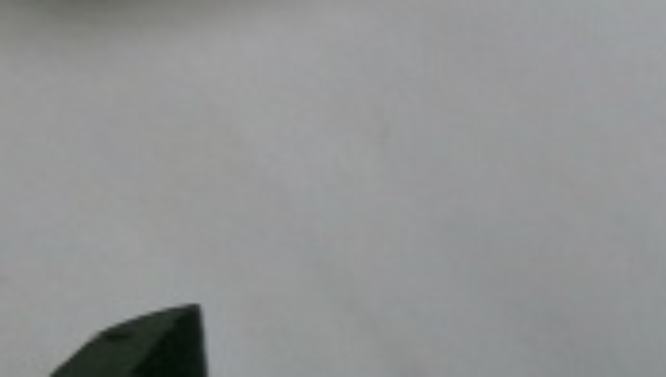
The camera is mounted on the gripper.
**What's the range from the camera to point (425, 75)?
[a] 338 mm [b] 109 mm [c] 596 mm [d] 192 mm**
[d]

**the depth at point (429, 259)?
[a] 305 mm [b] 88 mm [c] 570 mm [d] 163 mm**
[d]

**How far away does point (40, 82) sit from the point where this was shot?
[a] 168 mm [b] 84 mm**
[a]

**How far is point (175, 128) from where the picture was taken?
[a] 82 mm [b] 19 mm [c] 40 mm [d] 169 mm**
[d]

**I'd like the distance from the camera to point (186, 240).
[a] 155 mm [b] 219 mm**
[a]

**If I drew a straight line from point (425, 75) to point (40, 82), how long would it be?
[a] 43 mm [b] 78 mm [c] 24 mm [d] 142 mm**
[b]

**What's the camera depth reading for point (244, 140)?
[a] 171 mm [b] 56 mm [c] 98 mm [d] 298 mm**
[a]

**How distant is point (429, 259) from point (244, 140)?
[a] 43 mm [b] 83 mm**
[a]

